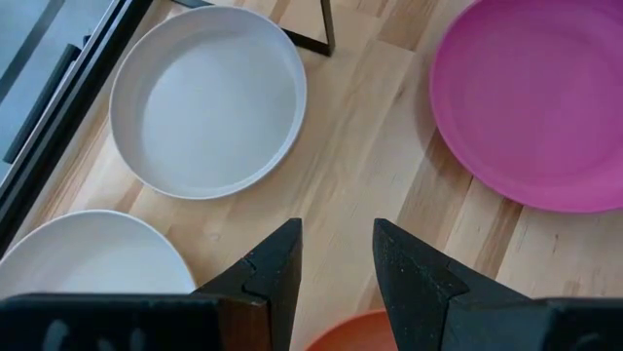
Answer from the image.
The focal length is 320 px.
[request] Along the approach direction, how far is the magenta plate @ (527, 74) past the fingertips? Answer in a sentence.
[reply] The magenta plate @ (527, 74) is 19.2 cm ahead.
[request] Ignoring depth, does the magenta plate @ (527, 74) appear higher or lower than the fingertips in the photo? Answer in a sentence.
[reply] The magenta plate @ (527, 74) is higher in the photo.
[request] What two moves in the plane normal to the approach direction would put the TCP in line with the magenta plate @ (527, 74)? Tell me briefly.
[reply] Approximately 17.6 cm right and 4.7 cm up.
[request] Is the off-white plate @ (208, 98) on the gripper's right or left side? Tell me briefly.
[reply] Looks like left.
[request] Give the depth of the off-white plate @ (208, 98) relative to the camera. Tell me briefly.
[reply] Maybe 30.6 cm.
